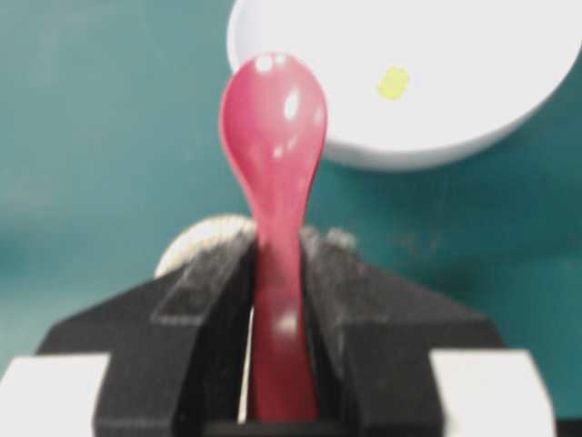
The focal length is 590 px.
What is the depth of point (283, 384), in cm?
14.8
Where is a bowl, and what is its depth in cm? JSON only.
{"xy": [436, 55], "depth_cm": 31.8}
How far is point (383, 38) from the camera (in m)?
0.326
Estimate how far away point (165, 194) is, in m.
0.313
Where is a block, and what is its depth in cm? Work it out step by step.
Position in the image: (393, 83)
Edges: (389, 99), (396, 66)
Apparent span = √((396 - 389)² + (99 - 66)²) = 34 px
Real span ≈ 1.7 cm
Depth = focal length × real span / apparent span = 590 × 1.7 / 34 = 29.5 cm
